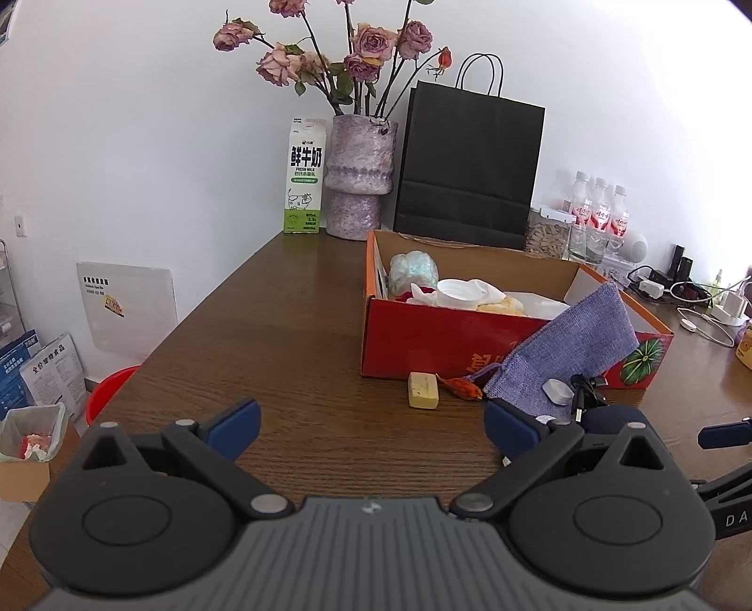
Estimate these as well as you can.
Looking at the picture, what's the actual width of the yellow eraser?
2.4cm, roughly.
Let me know the depth of the milk carton.
Depth: 62.9cm.
Guess how far the red wrapper is from the lens.
27.0cm, roughly.
what's the real distance the black paper bag located at (470, 169) to the red wrapper located at (463, 388)
Around 47.5cm, point to point.
